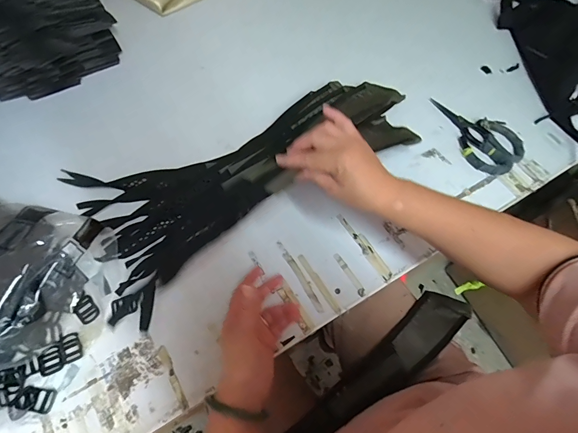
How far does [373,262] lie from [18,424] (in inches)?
19.59

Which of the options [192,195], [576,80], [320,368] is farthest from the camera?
[320,368]

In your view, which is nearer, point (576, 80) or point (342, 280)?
point (342, 280)

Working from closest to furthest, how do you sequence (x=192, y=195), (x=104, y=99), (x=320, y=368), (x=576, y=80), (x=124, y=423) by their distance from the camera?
1. (x=124, y=423)
2. (x=192, y=195)
3. (x=104, y=99)
4. (x=576, y=80)
5. (x=320, y=368)

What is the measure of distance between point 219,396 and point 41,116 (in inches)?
22.23

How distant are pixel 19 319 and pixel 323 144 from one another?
44.1 cm

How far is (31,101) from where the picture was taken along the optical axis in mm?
624

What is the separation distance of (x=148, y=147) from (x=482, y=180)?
0.567 meters

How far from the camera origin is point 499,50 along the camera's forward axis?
0.698 m

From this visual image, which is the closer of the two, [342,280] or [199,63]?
[342,280]

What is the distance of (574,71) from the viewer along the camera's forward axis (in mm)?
739

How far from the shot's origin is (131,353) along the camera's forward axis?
46.1 cm

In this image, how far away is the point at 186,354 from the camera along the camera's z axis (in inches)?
18.25

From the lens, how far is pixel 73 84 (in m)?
0.643

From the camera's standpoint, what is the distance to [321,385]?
111.0cm

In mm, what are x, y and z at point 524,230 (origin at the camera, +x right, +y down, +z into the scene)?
(255, 15, 378)

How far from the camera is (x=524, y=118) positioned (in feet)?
2.231

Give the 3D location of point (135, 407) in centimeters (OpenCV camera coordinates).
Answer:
(-19.1, 23.8, 43.4)

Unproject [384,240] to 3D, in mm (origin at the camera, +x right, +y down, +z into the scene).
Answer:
(147, 37, 535)

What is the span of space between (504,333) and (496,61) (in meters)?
0.888

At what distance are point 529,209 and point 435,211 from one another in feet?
2.084

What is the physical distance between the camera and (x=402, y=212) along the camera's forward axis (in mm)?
402

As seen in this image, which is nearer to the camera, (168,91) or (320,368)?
(168,91)
